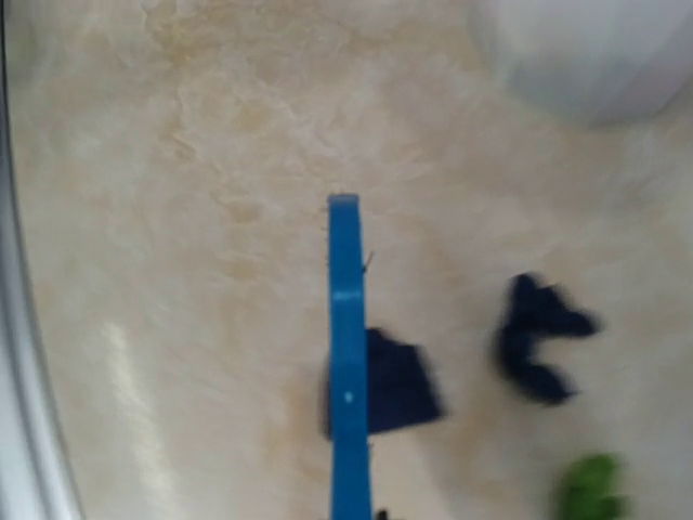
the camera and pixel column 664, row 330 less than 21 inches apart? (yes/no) yes
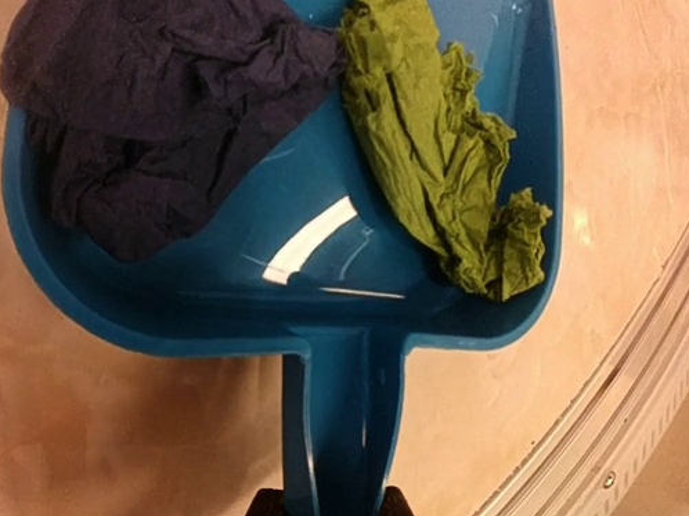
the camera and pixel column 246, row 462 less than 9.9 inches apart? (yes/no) yes
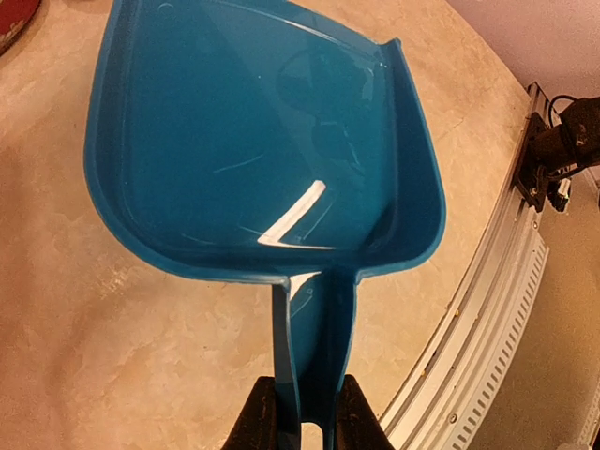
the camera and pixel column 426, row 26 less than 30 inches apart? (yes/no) yes
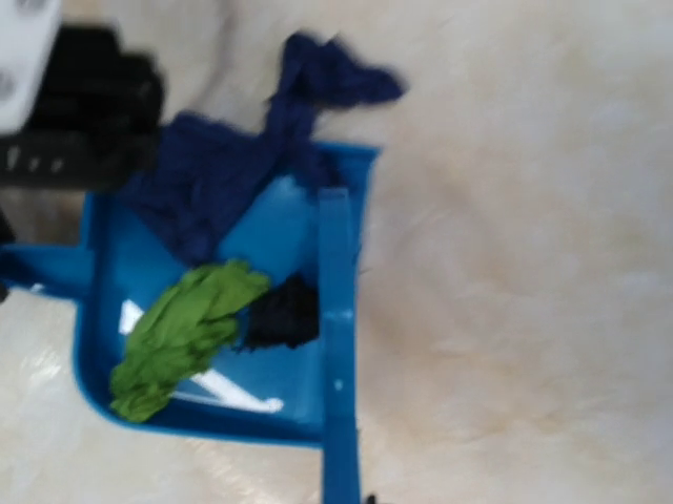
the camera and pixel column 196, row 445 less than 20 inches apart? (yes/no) yes
